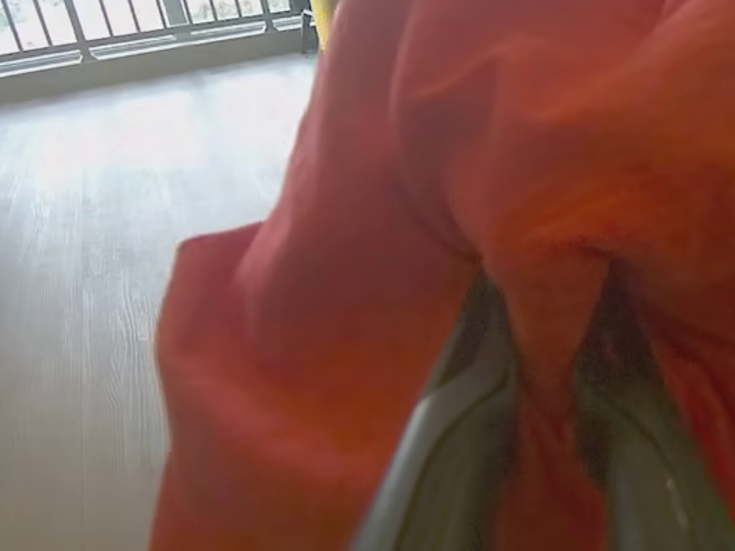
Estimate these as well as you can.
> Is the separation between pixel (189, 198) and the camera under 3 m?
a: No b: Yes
b: Yes
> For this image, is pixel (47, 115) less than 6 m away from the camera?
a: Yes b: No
a: Yes
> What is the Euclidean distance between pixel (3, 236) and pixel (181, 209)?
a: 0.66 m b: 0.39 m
b: 0.39 m
